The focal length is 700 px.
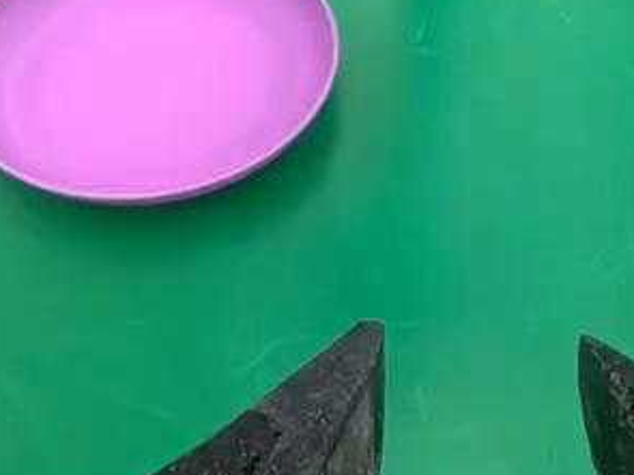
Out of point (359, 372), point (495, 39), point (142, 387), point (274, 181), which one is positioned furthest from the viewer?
point (495, 39)

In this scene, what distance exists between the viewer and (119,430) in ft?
0.951

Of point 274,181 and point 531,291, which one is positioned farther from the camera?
point 274,181

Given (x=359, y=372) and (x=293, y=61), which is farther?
(x=293, y=61)

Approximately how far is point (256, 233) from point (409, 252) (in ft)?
0.238

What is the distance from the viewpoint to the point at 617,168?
0.345m

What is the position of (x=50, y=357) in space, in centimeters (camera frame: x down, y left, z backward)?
(5.0, 11.0, -30.8)

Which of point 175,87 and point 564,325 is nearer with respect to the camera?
point 564,325

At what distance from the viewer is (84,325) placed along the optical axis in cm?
31.5

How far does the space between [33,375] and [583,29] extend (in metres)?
0.343

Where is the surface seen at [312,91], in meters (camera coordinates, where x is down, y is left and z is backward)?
(-0.075, 0.001, -0.360)

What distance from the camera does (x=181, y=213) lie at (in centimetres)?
34.3

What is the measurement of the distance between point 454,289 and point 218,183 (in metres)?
0.118

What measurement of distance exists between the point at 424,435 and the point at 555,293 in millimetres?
91

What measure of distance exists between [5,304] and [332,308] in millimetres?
142

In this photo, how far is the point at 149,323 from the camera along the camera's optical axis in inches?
12.35

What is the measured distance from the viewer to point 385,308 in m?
0.311

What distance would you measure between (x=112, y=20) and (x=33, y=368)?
0.658 ft

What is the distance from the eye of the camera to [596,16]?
1.324 feet

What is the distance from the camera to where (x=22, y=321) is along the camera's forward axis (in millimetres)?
318

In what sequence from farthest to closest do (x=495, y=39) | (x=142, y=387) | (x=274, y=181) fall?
(x=495, y=39) → (x=274, y=181) → (x=142, y=387)

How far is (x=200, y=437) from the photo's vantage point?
287 millimetres

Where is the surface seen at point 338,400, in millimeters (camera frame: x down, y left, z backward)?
(18, -3, -78)
